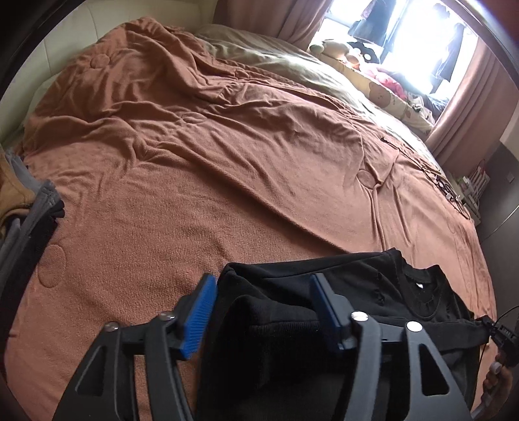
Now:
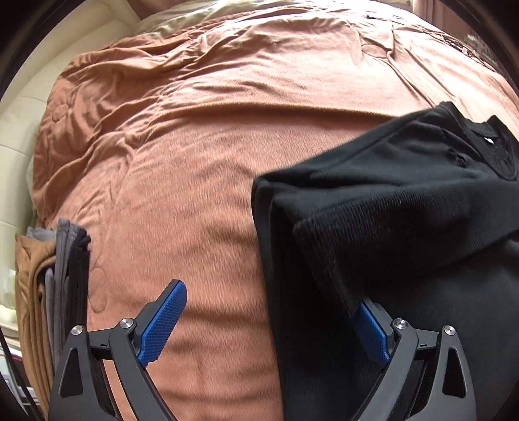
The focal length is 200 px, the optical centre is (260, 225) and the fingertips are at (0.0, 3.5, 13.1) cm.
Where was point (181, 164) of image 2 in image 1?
[172, 208]
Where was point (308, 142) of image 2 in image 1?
[273, 248]
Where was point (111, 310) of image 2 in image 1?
[60, 293]
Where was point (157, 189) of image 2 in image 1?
[144, 217]
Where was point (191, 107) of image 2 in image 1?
[200, 157]
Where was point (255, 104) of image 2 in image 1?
[249, 191]
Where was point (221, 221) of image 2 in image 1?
[188, 278]
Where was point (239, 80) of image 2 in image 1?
[249, 155]
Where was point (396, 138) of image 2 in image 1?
[338, 269]
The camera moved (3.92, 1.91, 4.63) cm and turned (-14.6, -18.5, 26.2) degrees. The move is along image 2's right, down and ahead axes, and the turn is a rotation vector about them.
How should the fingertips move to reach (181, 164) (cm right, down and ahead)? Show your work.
In image 1: (172, 208)
Lens distortion: small
With the camera's turn undone = (172, 208) rotated by (14.6, 18.5, -26.2) degrees = (229, 185)
Parallax in x = 229 - 181 = 48 px
Pixels from centre = 229 - 260 = -31 px
Depth = (focal length * move right - pixels from centre * move ahead) / parallax = (200 * 3.92 - (-31) * 4.63) / 48 = (784 - (-143.53)) / 48 = 927.53 / 48 = 19.3 cm
Right of the camera ~ -8.4 cm
Down from the camera ~ -6.5 cm
Offset = (right, down, depth) - fingertips = (-8.4, -6.5, 19.3) - (0.0, 3.5, 13.1) = (-8.4, -10.0, 6.2) cm
Would closing now pinch that exact spot? no
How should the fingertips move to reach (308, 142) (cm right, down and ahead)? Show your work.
In image 1: (273, 248)
Lens distortion: too large to triangulate
Depth ~ 16.2 cm
Right of the camera ~ 4.2 cm
Down from the camera ~ -7.3 cm
Offset = (right, down, depth) - fingertips = (4.2, -7.3, 16.2) - (0.0, 3.5, 13.1) = (4.2, -10.8, 3.1) cm
Would closing now pinch that exact spot? no
